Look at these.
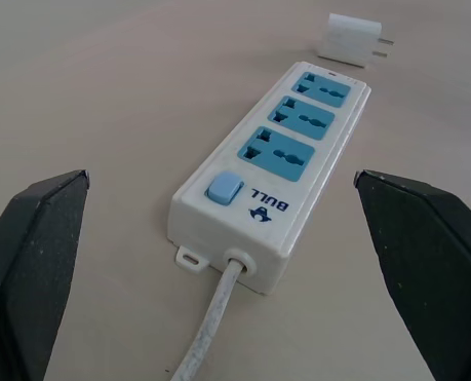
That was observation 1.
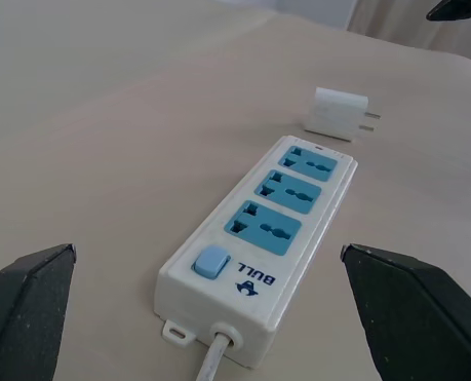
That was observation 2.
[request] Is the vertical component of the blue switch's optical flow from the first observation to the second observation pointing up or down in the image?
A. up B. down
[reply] B.
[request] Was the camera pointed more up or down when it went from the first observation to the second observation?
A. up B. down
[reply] A.
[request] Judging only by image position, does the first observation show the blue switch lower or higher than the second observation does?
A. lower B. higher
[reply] B.
